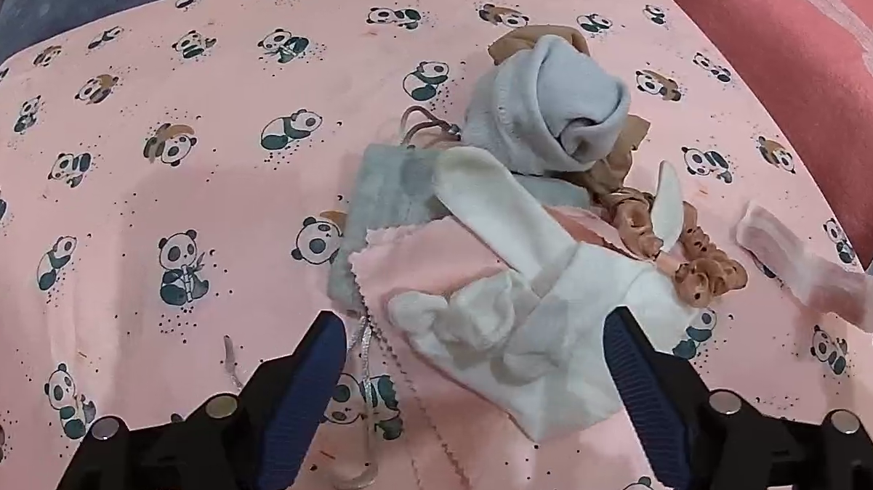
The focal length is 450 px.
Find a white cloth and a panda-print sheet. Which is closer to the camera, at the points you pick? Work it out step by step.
White cloth: at (521, 333), depth ~ 13.4 cm
Panda-print sheet: at (145, 199), depth ~ 17.5 cm
Depths: 13.4 < 17.5
Closer: white cloth
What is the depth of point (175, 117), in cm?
20.4
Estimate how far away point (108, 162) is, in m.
0.18
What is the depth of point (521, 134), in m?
0.16
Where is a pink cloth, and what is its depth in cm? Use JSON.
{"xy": [848, 107], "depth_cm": 30.7}
